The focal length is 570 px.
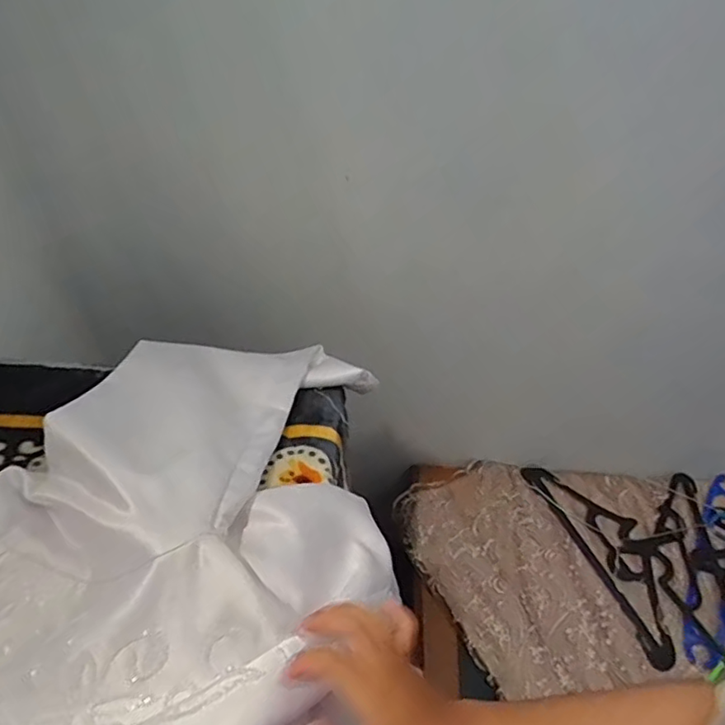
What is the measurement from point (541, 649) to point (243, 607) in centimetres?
64.8

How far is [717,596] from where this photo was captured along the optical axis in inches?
38.04

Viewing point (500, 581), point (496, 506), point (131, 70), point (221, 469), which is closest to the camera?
point (221, 469)

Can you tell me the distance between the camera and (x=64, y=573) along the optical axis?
467mm

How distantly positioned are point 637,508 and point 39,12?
119.0 centimetres

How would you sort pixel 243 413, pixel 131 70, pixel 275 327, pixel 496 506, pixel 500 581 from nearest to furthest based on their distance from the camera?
pixel 243 413
pixel 131 70
pixel 275 327
pixel 500 581
pixel 496 506

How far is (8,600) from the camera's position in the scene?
0.45 meters

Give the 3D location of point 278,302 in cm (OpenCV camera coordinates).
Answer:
(-12.4, -8.9, 85.6)

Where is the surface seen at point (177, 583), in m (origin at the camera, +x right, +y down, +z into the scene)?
(-0.138, 0.166, 0.432)

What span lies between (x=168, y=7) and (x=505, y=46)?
1.246ft

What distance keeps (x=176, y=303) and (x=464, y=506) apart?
62.5 cm

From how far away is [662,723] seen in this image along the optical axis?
1.195ft

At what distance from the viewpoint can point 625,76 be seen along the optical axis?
0.36 m

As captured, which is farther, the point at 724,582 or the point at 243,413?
the point at 724,582

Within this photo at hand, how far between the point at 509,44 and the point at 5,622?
0.60 meters

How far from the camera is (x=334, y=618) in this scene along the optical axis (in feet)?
1.31

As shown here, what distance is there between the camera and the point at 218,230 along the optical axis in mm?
803

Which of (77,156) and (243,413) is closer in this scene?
(243,413)

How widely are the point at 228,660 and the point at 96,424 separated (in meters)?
0.23

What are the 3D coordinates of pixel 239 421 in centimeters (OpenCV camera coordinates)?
(-12.2, 5.9, 57.3)

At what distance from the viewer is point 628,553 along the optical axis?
1.02 meters

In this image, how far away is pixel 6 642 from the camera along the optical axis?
0.43 metres

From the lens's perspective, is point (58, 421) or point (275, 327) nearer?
point (58, 421)
